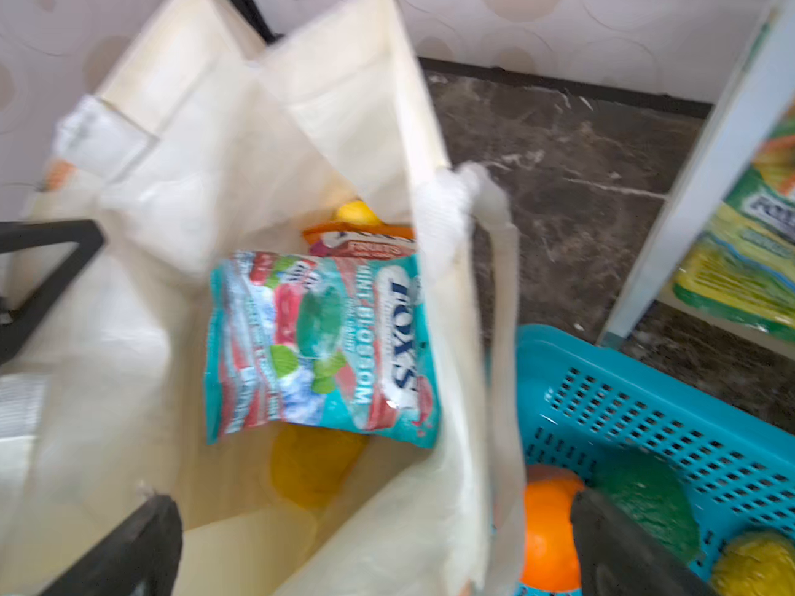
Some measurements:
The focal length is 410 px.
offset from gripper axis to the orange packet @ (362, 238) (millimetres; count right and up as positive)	(-9, -47)
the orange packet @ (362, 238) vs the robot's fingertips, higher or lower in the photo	higher
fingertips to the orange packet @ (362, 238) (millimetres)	288
